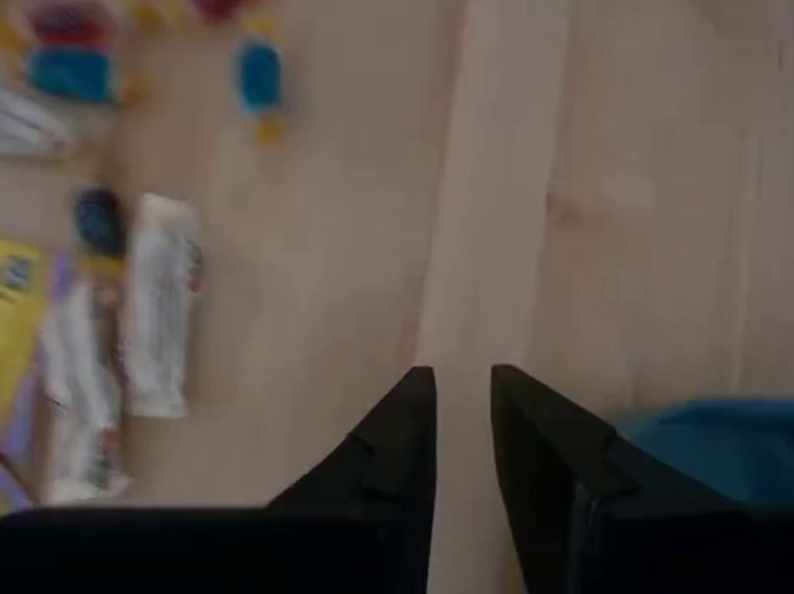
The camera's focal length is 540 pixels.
Input: The white bars @ x=166, y=318 — how long is it, in inches? Number only.
Output: 3.3
Input: What's the distance to the white bars @ x=166, y=318 from the camera position, in inches? Number only.
Output: 7.9
Input: Would you mind estimating how wide the white bars @ x=166, y=318 is, in inches? Number only.
Output: 1.0
